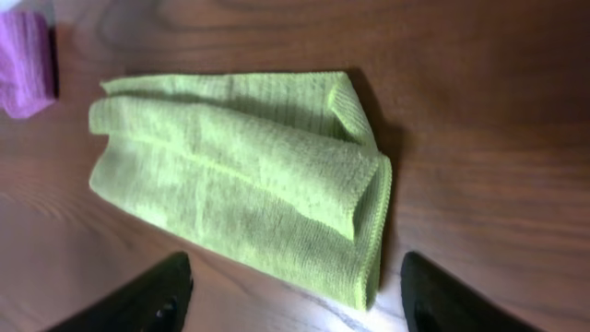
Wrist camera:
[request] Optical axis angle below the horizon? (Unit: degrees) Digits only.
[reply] 57
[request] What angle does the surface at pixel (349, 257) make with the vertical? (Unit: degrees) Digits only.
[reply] 59
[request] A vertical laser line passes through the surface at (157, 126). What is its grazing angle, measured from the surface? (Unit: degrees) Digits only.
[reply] 75
